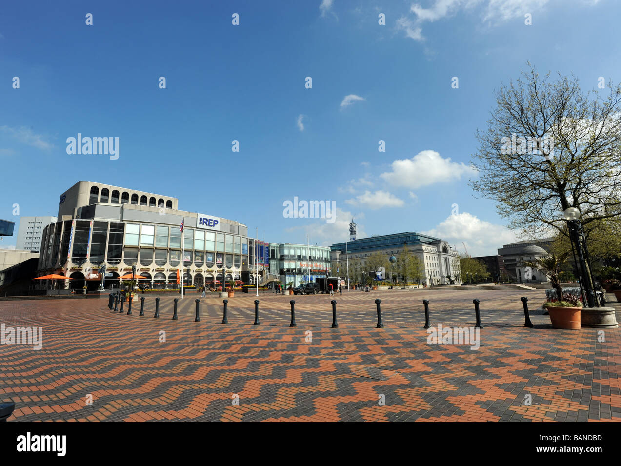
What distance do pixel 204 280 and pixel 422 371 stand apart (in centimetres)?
6725

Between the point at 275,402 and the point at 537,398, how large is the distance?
3.61m

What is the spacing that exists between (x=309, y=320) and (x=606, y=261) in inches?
2276

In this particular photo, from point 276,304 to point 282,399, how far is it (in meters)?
19.6

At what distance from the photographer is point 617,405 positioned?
382 centimetres

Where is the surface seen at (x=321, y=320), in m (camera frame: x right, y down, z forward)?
(0.48, 3.83, 13.13)

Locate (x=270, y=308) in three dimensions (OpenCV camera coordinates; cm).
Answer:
(-266, 500, 1988)

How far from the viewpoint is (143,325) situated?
1236cm

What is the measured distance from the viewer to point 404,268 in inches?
2989

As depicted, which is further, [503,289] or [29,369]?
[503,289]

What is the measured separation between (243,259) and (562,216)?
231ft

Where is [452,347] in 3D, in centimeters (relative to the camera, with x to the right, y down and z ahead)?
(350, 283, 742)

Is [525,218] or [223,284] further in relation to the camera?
[223,284]

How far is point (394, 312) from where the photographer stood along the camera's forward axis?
1576cm

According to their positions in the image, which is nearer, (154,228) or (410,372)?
(410,372)

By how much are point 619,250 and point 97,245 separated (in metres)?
72.0

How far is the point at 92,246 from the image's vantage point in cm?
5494

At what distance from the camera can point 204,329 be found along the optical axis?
11065 mm

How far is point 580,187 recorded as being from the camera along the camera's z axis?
13.6m

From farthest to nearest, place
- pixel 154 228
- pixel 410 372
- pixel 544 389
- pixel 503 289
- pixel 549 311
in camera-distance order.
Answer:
pixel 154 228 > pixel 503 289 > pixel 549 311 > pixel 410 372 > pixel 544 389

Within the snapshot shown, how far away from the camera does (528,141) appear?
562 inches

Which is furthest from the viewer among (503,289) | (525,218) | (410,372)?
(503,289)
